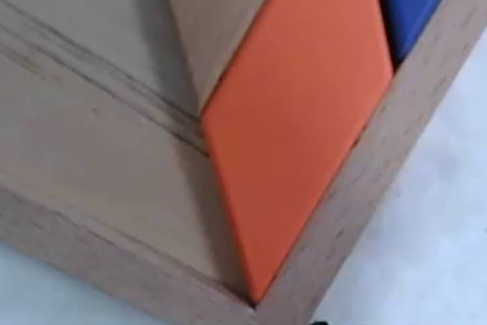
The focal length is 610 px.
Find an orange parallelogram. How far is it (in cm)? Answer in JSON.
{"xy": [297, 107], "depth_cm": 10.6}
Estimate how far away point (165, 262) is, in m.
0.112
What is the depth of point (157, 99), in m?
0.109
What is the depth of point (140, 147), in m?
0.110
